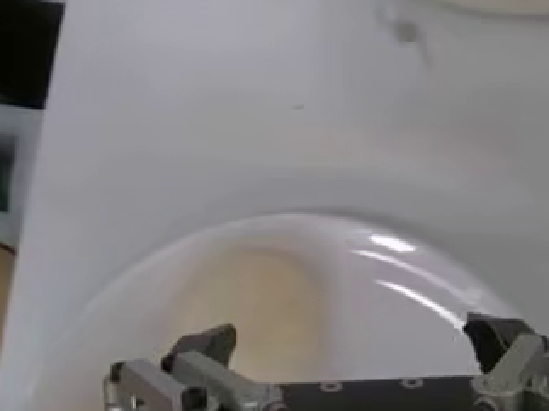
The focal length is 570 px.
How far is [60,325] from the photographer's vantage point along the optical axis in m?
0.352

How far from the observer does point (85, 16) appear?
0.376 meters

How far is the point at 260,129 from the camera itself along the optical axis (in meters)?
0.353

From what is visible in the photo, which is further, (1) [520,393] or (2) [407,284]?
(2) [407,284]

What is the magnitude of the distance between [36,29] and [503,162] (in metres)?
0.784

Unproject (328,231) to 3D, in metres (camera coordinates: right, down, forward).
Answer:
(0.032, 0.015, 0.329)

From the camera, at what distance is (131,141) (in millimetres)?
362

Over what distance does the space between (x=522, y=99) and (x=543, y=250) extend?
0.308 ft

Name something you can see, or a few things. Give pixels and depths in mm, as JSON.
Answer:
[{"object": "plate", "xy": [165, 287], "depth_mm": 337}]

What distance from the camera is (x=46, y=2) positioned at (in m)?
0.912

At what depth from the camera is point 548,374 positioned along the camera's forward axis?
15.7 centimetres

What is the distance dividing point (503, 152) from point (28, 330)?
0.309 metres

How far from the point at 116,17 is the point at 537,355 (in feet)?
1.061

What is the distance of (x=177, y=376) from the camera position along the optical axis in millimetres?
173

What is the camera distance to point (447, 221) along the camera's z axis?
1.091 ft

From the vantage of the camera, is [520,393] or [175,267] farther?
[175,267]

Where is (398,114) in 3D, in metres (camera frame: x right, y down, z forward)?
(0.077, -0.056, 0.345)

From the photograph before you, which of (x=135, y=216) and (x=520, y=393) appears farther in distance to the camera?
(x=135, y=216)
